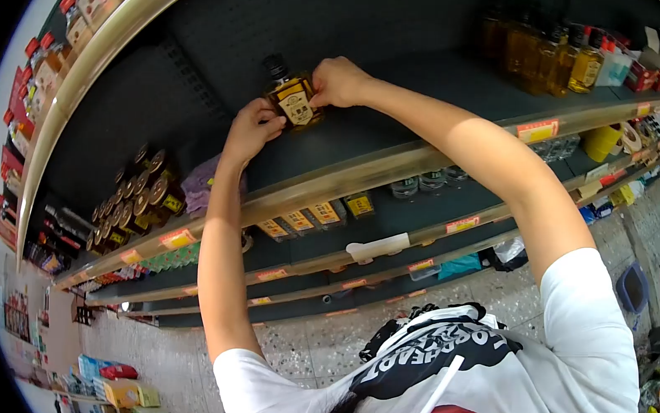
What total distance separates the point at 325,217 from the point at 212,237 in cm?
34.3

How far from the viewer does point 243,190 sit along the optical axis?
1.317ft

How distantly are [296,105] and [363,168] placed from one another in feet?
0.487

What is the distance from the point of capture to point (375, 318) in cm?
133.2

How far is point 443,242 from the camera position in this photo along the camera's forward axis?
838mm

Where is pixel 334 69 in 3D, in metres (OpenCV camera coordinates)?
(0.001, -0.176, 0.297)

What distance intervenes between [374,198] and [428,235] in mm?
170

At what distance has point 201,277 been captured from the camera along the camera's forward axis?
29.9cm

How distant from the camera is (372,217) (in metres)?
0.679

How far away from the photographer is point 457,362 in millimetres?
203

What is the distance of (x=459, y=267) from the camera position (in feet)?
3.705

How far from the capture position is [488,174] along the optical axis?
0.229 metres

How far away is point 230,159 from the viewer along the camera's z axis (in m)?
0.320

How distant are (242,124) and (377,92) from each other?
192 mm

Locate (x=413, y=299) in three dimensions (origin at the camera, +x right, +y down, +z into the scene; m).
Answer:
(0.446, 0.516, 1.289)

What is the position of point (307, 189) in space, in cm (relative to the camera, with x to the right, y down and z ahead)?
(-3.2, -2.4, 36.8)

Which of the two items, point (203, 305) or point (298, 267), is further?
point (298, 267)

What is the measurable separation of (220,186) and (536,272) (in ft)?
1.230

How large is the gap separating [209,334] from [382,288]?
100.5 centimetres
